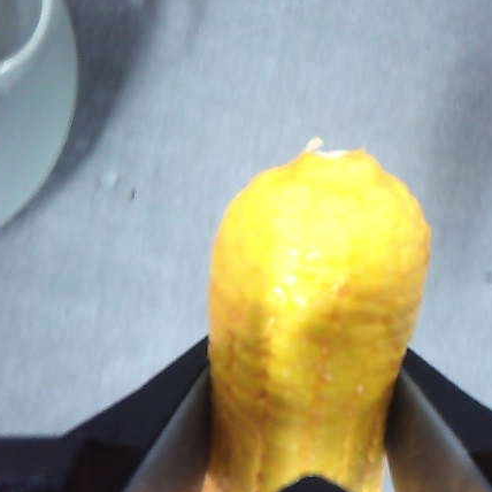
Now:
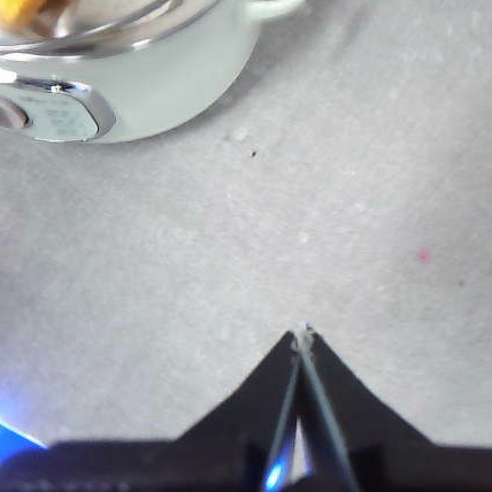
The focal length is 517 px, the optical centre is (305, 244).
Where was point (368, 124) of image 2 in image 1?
[251, 113]
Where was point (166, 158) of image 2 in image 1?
[42, 231]
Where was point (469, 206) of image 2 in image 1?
[398, 169]
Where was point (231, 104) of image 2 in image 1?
[90, 145]
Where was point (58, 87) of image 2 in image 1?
out of view
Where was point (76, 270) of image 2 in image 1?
out of view
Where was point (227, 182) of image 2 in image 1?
[114, 236]
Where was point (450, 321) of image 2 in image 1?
hidden
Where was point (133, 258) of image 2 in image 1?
[45, 348]
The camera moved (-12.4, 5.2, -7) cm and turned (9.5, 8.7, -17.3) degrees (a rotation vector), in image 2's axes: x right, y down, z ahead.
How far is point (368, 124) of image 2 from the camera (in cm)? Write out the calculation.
In image 1: (251, 113)
Lens distortion: small
With the camera's turn undone = (251, 113) rotated by (-9.5, -8.7, 17.3) degrees = (203, 177)
Parallax in x = 203 - 368 = -165 px
Pixels from centre = 203 - 305 = -102 px
Depth = (focal length × move right - pixels from centre × move ahead) / parallax = (517 × (-12.4) - (-102) × (-7)) / (-165) = (-6410.8 - 714) / (-165) = -7124.8 / (-165) = 43.2 cm
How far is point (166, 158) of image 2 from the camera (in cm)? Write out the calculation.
In image 1: (42, 231)
Lens distortion: small
With the camera's turn undone = (42, 231) rotated by (-9.5, -8.7, 17.3) degrees = (-59, 221)
Parallax in x = -59 - 166 = -225 px
Pixels from centre = -59 - 305 = -364 px
Depth = (focal length × move right - pixels from centre × move ahead) / parallax = (517 × (-12.4) - (-364) × (-7)) / (-225) = (-6410.8 - 2548) / (-225) = -8958.8 / (-225) = 39.8 cm
